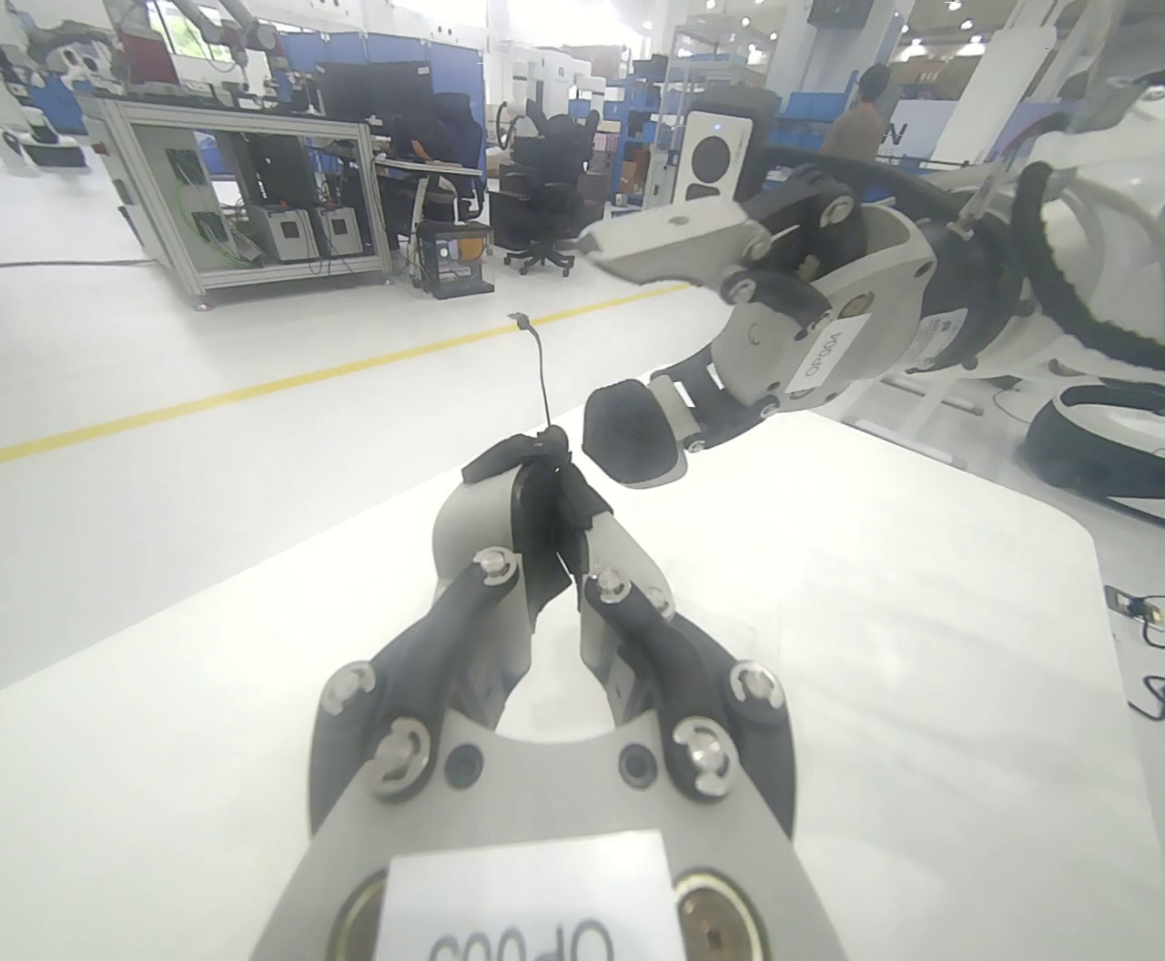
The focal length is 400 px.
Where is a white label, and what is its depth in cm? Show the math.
Location: (576, 899)
Opposite edges: (385, 895), (673, 895)
Size in pixels = 673 − 385 = 288 px
Physical size ≈ 3.2 cm
Depth = focal length × physical size ÷ size in pixels = 400 × 3.2 ÷ 288 = 4.4 cm
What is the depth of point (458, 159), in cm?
290.4
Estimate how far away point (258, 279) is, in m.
2.492
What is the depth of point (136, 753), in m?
0.253
